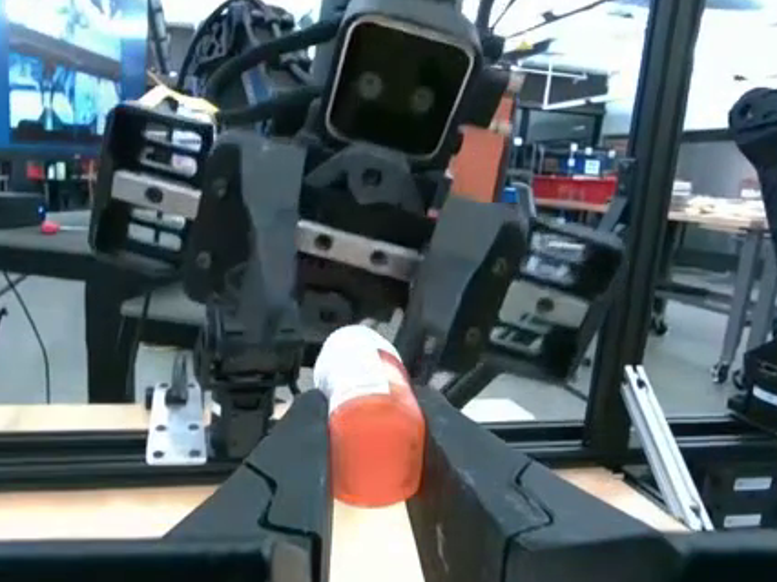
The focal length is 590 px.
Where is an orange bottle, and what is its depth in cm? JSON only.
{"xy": [360, 371], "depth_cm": 10.5}
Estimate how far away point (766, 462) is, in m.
0.612
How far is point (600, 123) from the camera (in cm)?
497.7
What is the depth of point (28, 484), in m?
0.475
